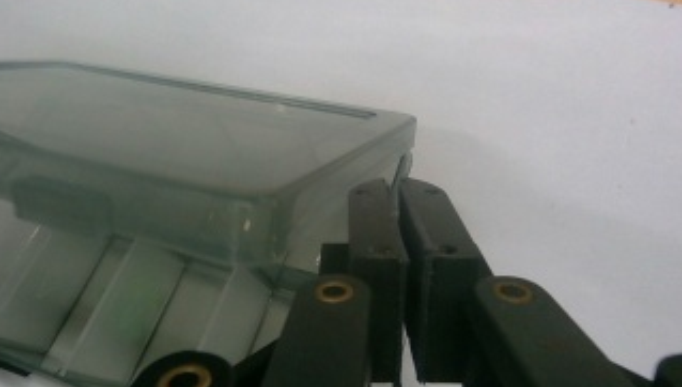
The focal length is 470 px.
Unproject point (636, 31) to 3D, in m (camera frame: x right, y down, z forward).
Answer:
(0.163, -0.090, 0.253)

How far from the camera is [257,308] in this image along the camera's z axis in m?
0.20

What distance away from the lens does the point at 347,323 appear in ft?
0.21

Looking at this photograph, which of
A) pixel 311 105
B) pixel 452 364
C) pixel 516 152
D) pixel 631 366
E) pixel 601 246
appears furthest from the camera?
pixel 311 105

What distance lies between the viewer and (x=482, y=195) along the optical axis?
0.726 ft

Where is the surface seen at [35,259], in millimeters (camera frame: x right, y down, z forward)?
(-136, 30, 208)

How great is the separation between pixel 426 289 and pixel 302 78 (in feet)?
0.73

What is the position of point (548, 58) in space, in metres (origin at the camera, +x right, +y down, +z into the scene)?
(0.115, -0.074, 0.254)

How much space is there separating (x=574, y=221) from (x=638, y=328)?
1.99 inches

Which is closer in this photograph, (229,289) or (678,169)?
(229,289)

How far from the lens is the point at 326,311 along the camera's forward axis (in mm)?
68

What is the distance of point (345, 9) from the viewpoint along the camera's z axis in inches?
11.84

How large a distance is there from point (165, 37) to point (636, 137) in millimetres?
291

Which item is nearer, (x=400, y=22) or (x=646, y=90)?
(x=646, y=90)

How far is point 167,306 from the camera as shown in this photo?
0.22 m

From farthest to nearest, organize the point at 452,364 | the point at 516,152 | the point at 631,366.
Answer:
the point at 516,152 > the point at 631,366 > the point at 452,364

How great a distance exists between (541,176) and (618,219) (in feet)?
0.12

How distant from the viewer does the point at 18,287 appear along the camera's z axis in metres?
0.20

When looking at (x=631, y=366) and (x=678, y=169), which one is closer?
(x=631, y=366)

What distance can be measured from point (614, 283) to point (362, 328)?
0.560ft

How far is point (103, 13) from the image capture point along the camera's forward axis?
345mm

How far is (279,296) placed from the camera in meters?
0.21
